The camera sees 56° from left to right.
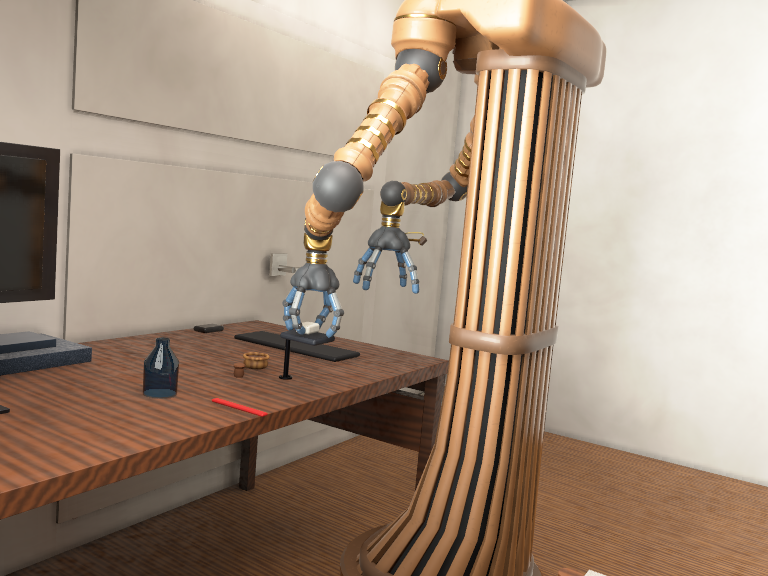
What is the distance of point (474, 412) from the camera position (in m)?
1.820

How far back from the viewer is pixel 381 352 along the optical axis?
8.963ft

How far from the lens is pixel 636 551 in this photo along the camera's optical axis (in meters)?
2.932

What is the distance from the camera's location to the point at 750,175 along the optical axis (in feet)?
12.496

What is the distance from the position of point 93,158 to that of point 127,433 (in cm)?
116.9

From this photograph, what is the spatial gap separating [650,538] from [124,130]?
2656 millimetres

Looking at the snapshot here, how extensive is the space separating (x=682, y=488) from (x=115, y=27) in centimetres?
334.2

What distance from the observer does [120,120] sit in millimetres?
2485

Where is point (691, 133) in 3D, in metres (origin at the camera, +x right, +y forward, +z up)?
(1.685, 3.952, 0.847)

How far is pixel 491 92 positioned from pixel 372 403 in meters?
1.425

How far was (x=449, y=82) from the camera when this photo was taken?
4.537 metres

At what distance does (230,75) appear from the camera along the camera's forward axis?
2870 millimetres

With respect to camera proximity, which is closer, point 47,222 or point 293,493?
point 47,222

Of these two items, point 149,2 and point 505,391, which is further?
point 149,2

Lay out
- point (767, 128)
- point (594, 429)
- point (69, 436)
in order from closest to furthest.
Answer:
point (69, 436) → point (767, 128) → point (594, 429)

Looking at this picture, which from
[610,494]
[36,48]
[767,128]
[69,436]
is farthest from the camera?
[767,128]

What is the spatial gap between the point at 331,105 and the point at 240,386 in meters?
1.799

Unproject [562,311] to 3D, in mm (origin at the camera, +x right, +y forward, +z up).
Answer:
(1086, 4386, -143)

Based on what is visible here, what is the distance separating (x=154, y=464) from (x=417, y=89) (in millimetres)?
1021

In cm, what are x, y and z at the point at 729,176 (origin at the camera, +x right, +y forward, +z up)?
(185.1, 386.2, 59.7)

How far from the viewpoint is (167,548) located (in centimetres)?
261.9

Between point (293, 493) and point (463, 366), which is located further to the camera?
point (293, 493)

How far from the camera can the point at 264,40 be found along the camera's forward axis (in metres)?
3.005
